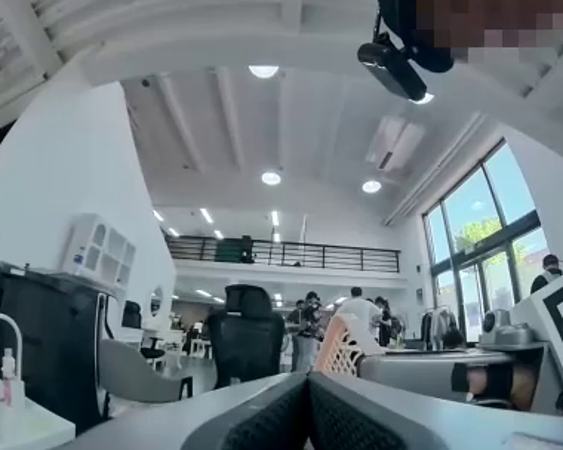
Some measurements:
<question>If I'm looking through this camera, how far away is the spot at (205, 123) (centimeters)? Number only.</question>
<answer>567.7</answer>
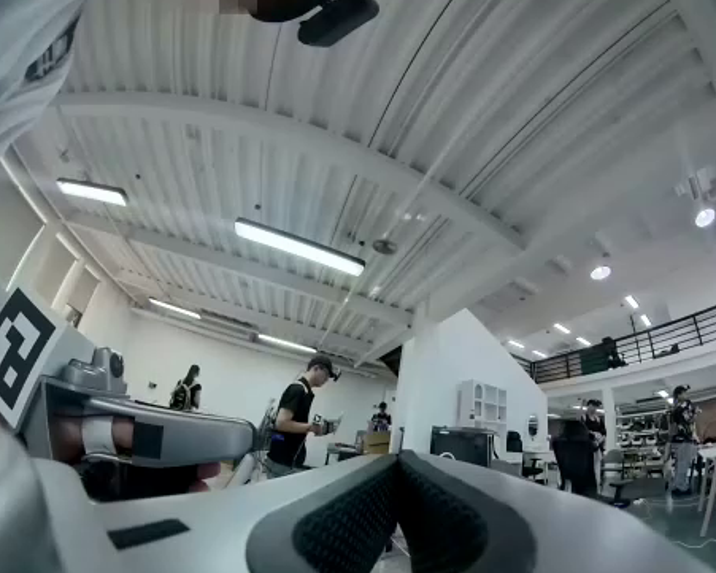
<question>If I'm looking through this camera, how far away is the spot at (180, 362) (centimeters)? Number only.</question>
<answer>436.9</answer>
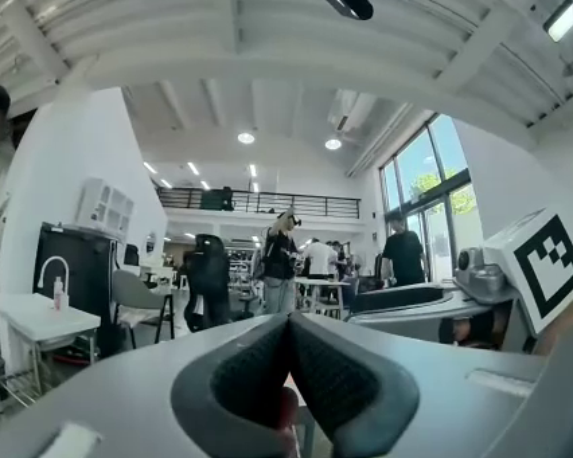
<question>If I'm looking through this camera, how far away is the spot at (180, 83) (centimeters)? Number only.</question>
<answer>455.5</answer>
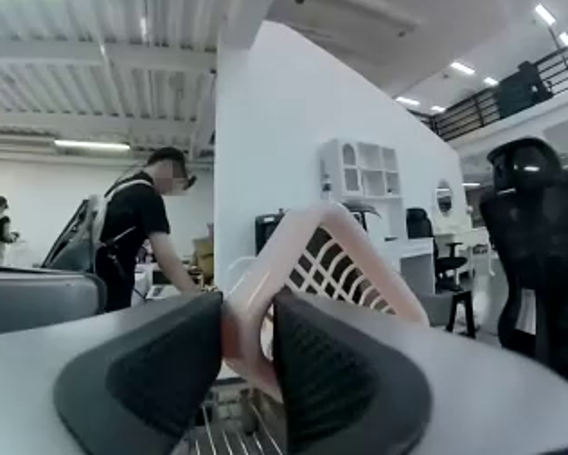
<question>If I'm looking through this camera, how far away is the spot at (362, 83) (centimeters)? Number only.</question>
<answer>324.0</answer>
